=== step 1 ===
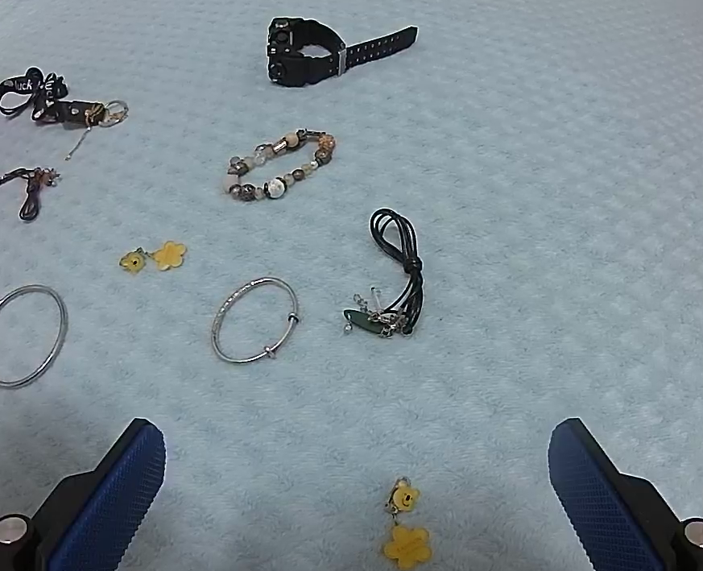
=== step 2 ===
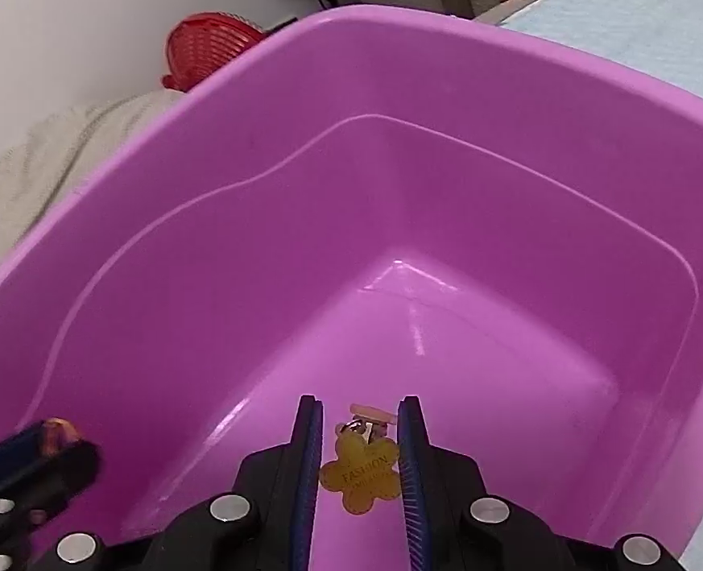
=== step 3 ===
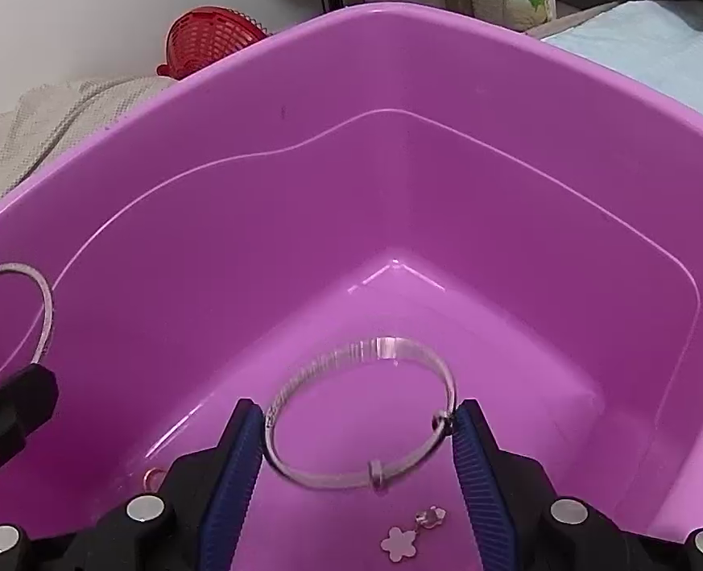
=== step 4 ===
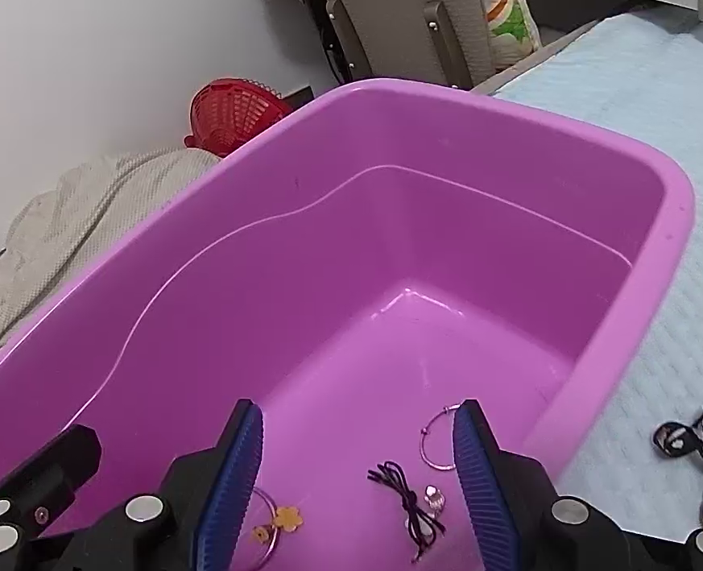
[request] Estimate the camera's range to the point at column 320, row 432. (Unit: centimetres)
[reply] ~36.1 centimeters
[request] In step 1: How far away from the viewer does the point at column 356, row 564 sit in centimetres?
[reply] ~19.1 centimeters
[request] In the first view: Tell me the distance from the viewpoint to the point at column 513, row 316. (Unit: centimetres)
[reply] ~25.2 centimeters
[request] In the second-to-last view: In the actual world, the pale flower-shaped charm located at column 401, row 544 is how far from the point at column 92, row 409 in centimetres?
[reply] ~18.9 centimeters
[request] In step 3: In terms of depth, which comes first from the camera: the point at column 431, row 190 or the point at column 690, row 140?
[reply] the point at column 690, row 140
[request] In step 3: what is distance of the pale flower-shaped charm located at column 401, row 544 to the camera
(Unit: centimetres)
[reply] ~24.2 centimeters
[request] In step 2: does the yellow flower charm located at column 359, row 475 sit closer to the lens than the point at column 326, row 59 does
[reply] yes
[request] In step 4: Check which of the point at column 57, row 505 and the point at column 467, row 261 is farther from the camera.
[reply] the point at column 467, row 261
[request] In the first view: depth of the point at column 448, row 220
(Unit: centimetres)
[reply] ~29.0 centimeters
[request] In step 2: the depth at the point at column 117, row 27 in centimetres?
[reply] ~92.4 centimeters
